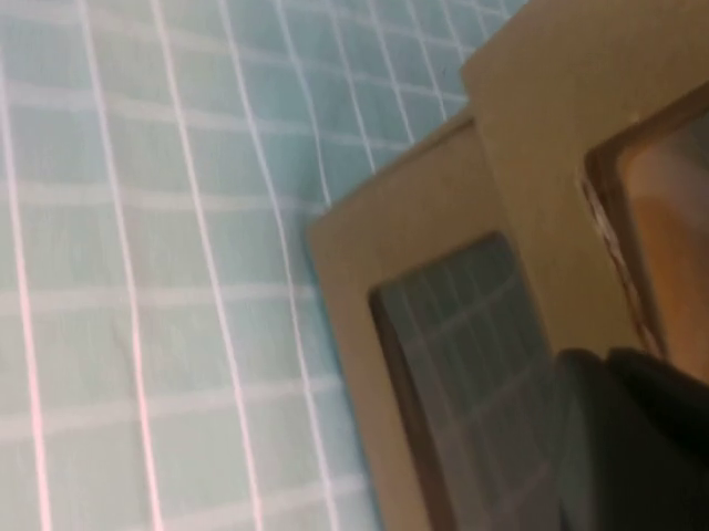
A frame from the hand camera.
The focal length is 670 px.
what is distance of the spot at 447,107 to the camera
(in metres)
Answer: 0.483
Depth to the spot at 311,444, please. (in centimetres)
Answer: 30.9
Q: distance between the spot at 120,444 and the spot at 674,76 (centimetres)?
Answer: 22.2
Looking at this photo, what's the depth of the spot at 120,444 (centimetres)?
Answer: 25.9
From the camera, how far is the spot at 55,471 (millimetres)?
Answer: 242
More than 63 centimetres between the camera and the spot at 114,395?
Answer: nope
